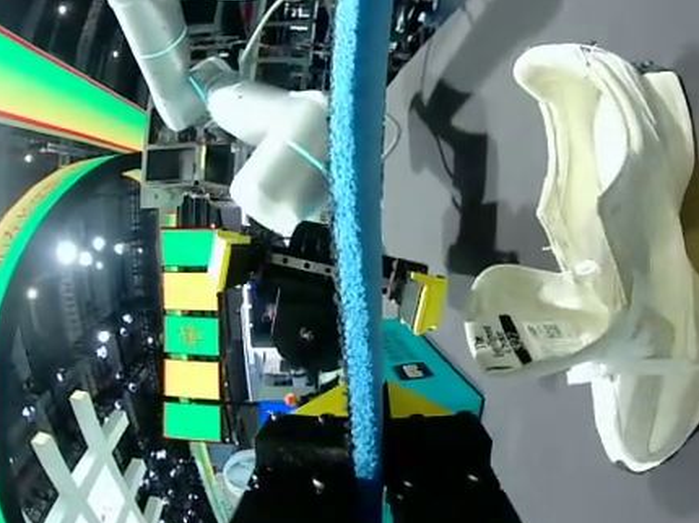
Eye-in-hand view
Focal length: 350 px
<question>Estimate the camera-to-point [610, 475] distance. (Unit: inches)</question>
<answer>7.5</answer>
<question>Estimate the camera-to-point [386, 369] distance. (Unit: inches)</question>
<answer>20.6</answer>
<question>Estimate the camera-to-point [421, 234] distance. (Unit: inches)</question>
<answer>26.5</answer>
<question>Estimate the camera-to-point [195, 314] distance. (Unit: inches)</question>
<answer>268.0</answer>
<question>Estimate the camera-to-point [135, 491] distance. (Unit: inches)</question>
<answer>179.2</answer>
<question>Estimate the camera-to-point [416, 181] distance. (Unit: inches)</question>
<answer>27.3</answer>
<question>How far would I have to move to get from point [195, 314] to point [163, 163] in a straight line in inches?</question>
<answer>214.9</answer>
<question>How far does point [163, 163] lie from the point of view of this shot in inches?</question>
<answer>80.9</answer>
